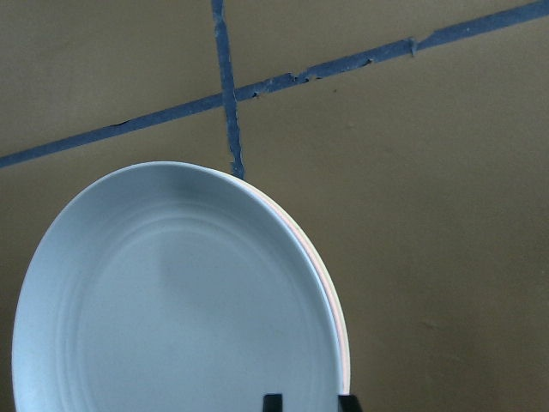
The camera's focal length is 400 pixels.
> Out of the point at x=518, y=328 and the point at x=215, y=59, which is closer in? Answer in a sentence.
Looking at the point at x=518, y=328 and the point at x=215, y=59, what sits nearer the lens is the point at x=518, y=328.
> Which is at a greater distance from the camera, the point at x=256, y=366 or the point at x=58, y=396? Answer in a sentence.
Depth comparison of the point at x=256, y=366 and the point at x=58, y=396: the farther is the point at x=58, y=396.
> how far away is the point at x=277, y=269 from the camera in this shot
Round it. Answer in a sentence.
The estimated depth of the point at x=277, y=269 from the camera is 23 cm.
> how far is the point at x=518, y=328 from the point at x=172, y=32 in real life
Round it. Answer in a sentence.
distance from the point at x=172, y=32 to the point at x=518, y=328 is roughly 31 cm
> Tell me the distance from the viewpoint to the point at x=172, y=32. Round it. Answer in a sentence.
The distance from the camera to the point at x=172, y=32 comes out to 31 cm.
> Quick one: depth of the point at x=105, y=104? Round it. Answer in a sentence.
The point at x=105, y=104 lies at roughly 33 cm from the camera.
